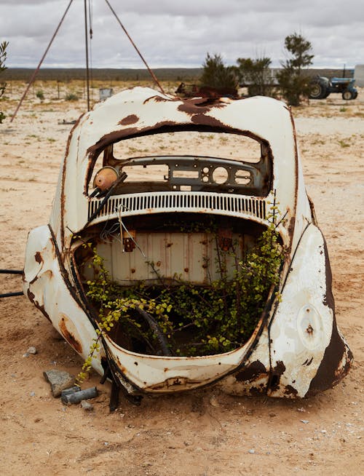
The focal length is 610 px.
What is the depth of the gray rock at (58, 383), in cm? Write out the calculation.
Edge pixels: (47, 370), (59, 397)
True size ~ 19.2 cm
Apparent size = sqrt((59 - 47)**2 + (397 - 370)**2) = 30 px
Distance = focal length * true size / apparent size = 610 * 19.2 / 30 = 390.4 cm
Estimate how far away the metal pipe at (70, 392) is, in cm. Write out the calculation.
Edge pixels: (60, 395), (80, 387)
True size ~ 13.4 cm
Apparent size = sqrt((80 - 60)**2 + (395 - 387)**2) = 22 px
Distance = focal length * true size / apparent size = 610 * 13.4 / 22 = 371.5 cm
